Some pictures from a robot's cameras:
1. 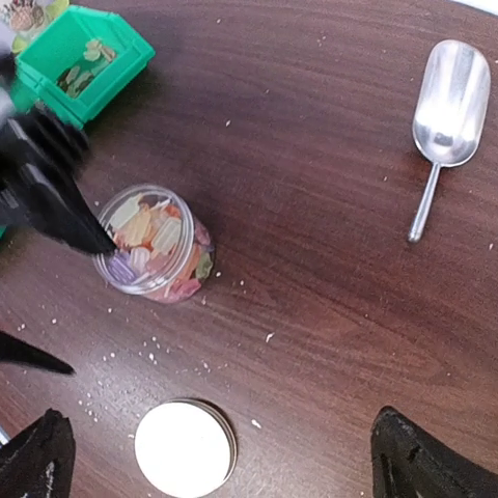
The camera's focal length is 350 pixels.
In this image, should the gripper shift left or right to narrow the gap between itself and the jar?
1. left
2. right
1
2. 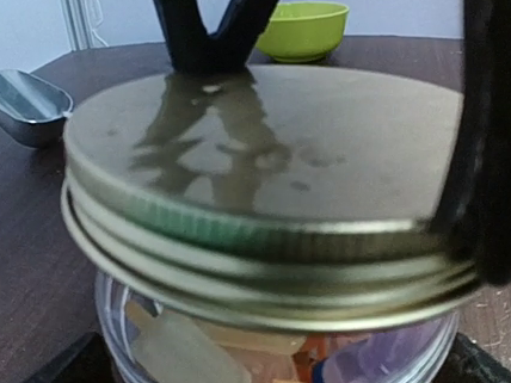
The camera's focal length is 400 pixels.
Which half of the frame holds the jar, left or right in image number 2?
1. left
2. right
2
